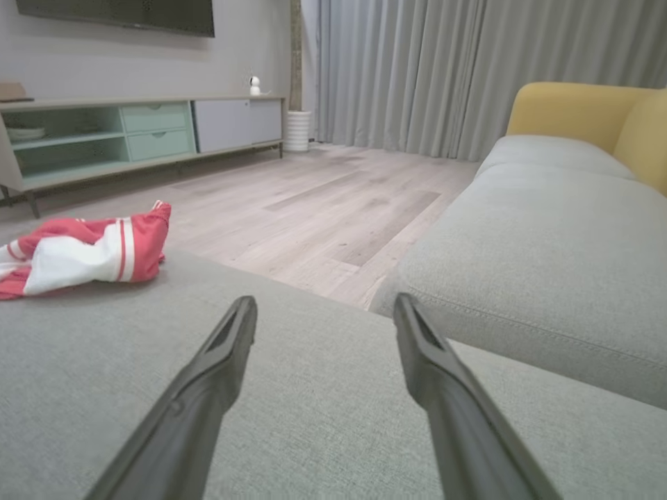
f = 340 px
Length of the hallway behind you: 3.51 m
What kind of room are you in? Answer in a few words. A living room
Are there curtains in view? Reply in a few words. Yes, there are.
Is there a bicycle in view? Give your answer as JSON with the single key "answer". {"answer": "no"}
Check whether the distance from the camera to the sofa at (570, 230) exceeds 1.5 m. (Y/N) N.
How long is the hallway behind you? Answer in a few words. 3.51 m
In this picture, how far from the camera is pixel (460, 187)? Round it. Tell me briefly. Close to 2.4 m.
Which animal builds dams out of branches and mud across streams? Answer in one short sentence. Beavers build dams across streams.
